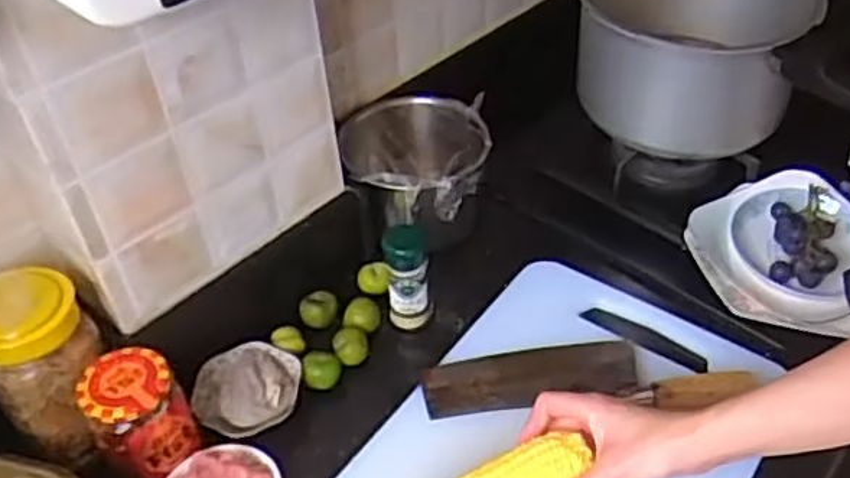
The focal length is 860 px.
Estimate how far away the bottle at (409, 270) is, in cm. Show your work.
Edges: (400, 223), (413, 330)
Actual size ≈ 10.4 cm
Size in the image = √((413 − 400)² + (330 − 223)²) = 108 px
Depth = focal length × actual size ÷ size in the image = 860 × 10.4 ÷ 108 = 82.8 cm
